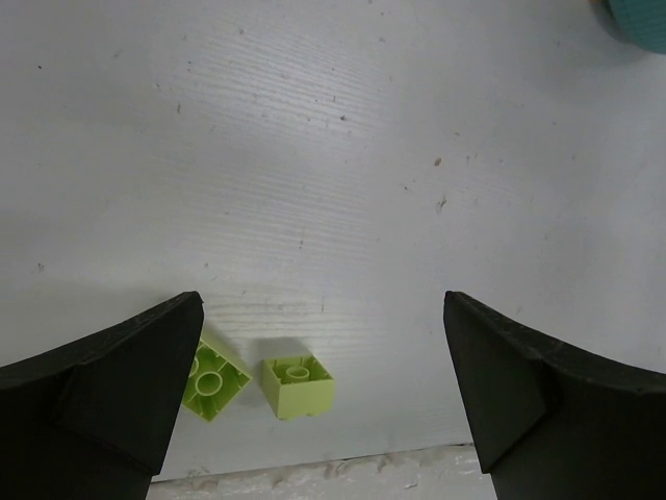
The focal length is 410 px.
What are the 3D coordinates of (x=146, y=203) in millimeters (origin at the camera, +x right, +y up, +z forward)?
(-89, 25, 191)

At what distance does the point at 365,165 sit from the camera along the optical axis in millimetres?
235

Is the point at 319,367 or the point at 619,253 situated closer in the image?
the point at 319,367

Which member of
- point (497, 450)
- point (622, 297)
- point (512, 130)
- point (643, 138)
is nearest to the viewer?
point (497, 450)

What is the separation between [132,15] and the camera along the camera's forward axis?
173 millimetres

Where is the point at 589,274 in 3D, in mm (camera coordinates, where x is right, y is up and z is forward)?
(219, -16, 349)

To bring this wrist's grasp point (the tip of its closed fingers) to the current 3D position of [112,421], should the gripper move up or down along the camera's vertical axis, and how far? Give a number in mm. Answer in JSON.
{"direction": "down", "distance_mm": 22}

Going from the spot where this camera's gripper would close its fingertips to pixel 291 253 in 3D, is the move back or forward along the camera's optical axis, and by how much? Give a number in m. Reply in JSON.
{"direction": "forward", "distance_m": 0.078}

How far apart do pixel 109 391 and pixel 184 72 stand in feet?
0.491

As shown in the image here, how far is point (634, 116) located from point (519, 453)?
351mm

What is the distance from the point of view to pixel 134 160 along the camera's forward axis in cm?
18.5

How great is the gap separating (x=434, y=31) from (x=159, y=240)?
7.58 inches

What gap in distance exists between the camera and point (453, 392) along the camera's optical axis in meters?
0.308

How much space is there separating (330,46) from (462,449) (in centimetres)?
30.6

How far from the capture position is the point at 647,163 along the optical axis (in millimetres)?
350

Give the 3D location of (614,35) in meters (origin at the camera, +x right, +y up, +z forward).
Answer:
(0.207, 0.163, 0.299)

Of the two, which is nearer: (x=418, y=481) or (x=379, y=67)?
(x=379, y=67)

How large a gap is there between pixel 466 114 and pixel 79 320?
24.6cm

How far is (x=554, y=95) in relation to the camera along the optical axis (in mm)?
286

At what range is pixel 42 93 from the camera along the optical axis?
165mm

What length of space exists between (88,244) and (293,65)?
0.131 meters

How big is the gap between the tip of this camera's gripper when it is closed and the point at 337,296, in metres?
0.097

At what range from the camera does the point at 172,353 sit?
0.126 m

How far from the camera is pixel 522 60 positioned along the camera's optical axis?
268 millimetres

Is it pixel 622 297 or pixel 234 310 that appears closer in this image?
pixel 234 310

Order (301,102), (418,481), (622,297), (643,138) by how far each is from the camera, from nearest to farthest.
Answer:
(301,102) → (418,481) → (643,138) → (622,297)

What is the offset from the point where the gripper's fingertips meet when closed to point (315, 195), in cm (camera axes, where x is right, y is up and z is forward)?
(-0.5, 5.0, 7.7)
